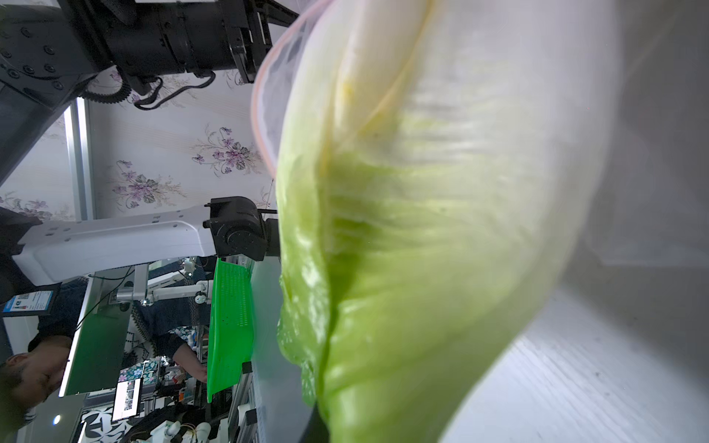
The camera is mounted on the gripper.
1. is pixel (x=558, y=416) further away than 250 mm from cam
no
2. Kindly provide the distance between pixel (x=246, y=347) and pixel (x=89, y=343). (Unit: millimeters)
392
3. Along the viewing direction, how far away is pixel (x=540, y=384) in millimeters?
140
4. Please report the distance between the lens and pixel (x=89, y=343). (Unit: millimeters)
645
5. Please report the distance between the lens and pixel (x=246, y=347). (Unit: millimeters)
687
